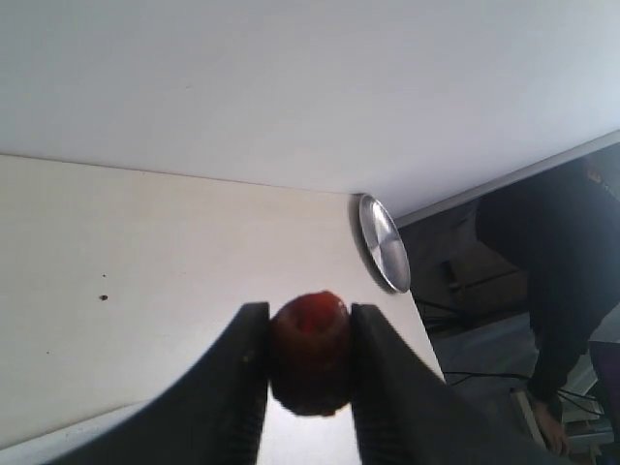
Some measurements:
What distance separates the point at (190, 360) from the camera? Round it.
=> around 0.41 m
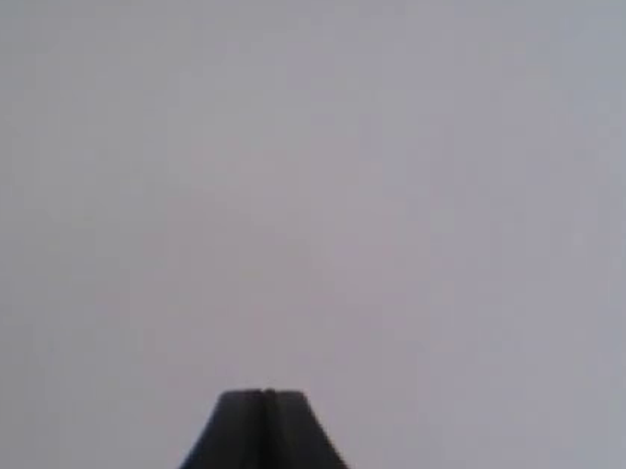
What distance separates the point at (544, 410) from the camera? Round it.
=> around 0.36 m
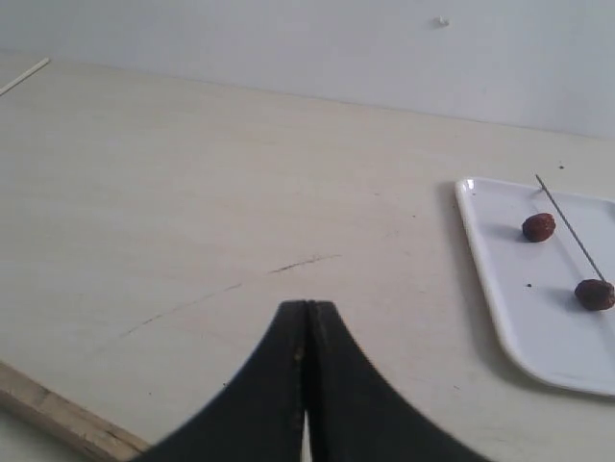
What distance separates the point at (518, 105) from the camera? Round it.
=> around 0.67 m
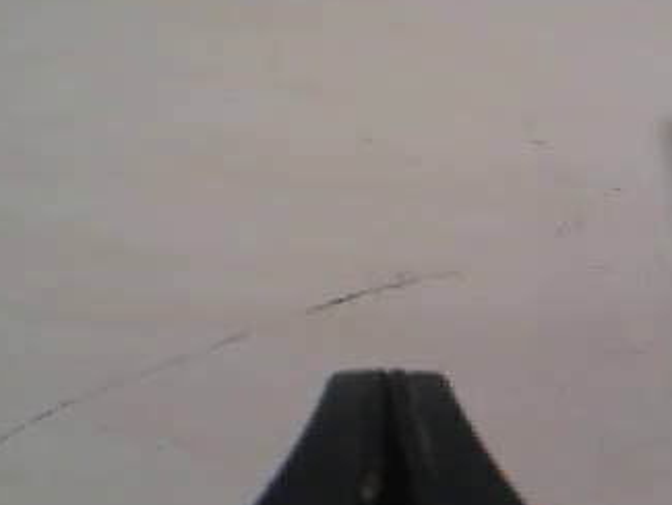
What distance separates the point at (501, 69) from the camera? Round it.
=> around 0.54 m
